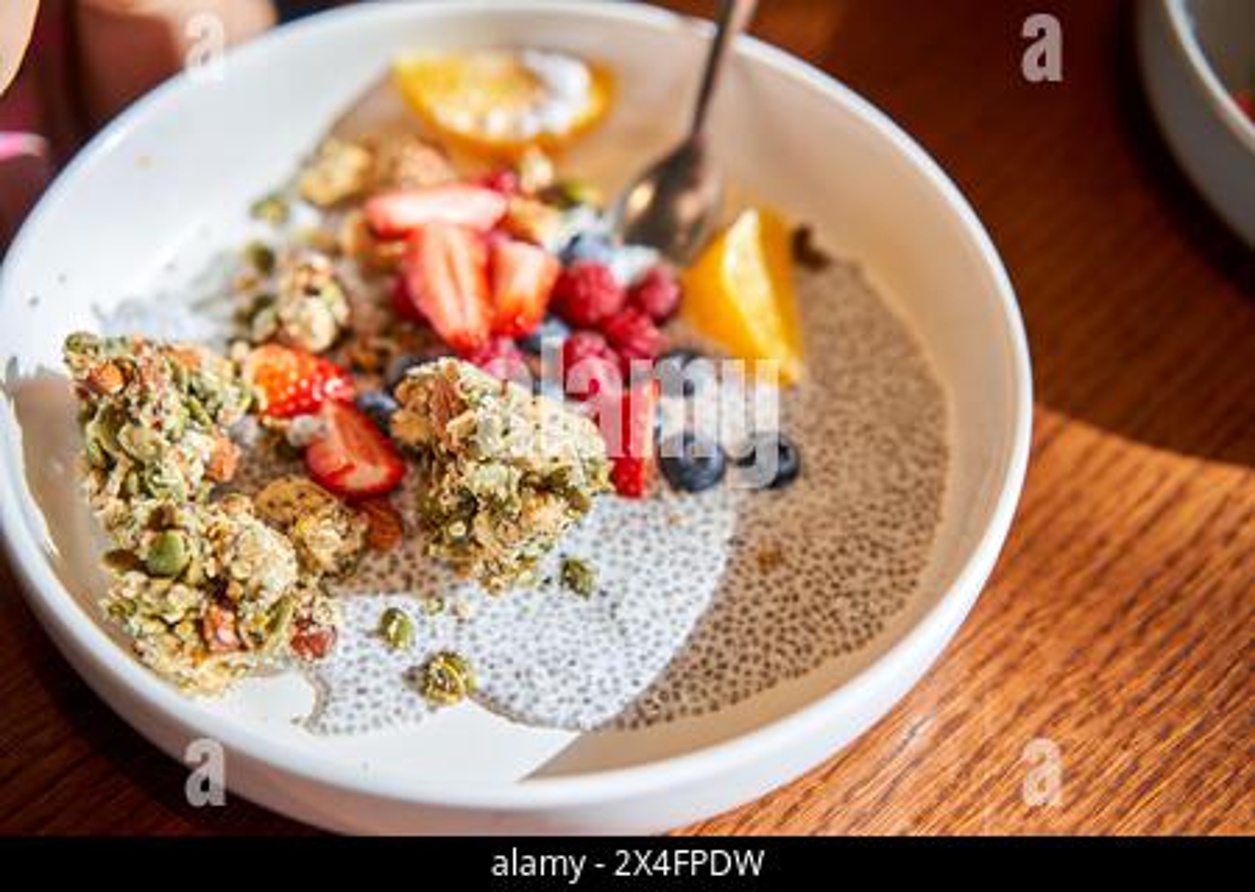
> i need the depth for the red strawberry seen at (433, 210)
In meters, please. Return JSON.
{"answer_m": 0.557}
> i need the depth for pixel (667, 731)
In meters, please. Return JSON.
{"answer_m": 0.490}
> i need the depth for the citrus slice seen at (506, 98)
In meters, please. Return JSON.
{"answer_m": 0.580}
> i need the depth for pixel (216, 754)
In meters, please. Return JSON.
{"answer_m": 0.462}
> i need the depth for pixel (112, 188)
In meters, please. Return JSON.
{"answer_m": 0.547}
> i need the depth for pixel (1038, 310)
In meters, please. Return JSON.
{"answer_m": 0.566}
